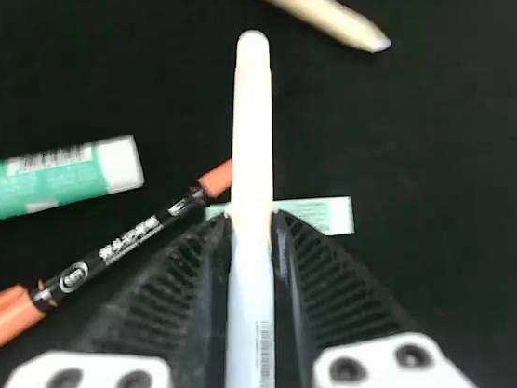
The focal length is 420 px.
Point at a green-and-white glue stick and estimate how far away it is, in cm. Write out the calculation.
Pixel: (33, 183)
Opposite edges: (56, 151), (66, 204)
Apparent span = sqrt((66 - 56)^2 + (204 - 151)^2) = 54 px
Real span: about 2.0 cm
Distance from the camera = focal length * real span / apparent span = 420 * 2.0 / 54 = 15.6 cm
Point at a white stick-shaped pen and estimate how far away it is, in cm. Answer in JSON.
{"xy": [250, 325], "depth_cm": 12.7}
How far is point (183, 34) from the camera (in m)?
0.19
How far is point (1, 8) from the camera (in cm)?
16.9
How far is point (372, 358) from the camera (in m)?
0.08
